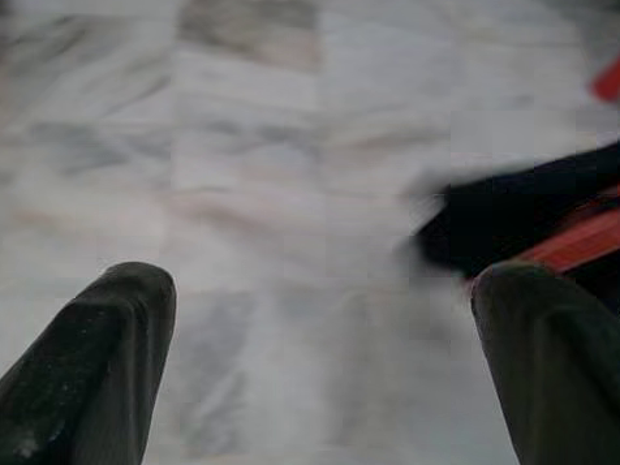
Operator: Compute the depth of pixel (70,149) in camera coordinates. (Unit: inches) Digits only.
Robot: 36.5
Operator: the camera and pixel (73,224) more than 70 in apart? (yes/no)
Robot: no
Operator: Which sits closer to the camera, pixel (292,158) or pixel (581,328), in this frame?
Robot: pixel (581,328)
